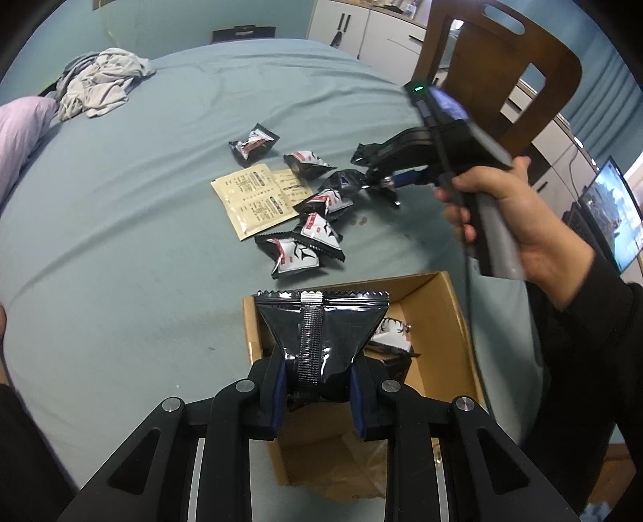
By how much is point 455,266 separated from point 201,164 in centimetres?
37.6

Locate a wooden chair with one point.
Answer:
(502, 72)

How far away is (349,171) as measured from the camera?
0.927ft

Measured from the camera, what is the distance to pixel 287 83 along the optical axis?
43.0 centimetres

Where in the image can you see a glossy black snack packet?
[322,321]

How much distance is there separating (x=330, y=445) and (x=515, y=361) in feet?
0.970

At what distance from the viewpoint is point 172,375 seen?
18.2 cm

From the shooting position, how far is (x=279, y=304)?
0.113m

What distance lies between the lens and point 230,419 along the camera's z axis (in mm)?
61

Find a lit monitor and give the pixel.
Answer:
[611, 213]

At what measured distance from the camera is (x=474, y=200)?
0.546 ft

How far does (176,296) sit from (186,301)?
0.50 inches

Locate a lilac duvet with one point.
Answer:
[20, 133]

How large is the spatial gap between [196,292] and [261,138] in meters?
0.217

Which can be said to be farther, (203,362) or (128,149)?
(128,149)

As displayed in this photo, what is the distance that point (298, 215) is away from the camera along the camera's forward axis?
0.284m

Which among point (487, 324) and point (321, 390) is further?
point (487, 324)

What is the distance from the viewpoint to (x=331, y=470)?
4.99 inches

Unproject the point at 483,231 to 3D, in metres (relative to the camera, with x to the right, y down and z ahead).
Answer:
(0.130, -0.033, 0.163)

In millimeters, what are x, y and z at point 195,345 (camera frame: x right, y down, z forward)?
(-113, 66, 200)

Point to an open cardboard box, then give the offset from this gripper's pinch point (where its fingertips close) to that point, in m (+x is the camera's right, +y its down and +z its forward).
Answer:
(438,297), offset (0.112, -0.012, 0.079)

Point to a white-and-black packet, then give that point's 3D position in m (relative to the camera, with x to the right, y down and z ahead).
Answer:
(392,333), at (0.068, 0.056, 0.218)

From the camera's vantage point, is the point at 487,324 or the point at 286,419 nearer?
the point at 286,419
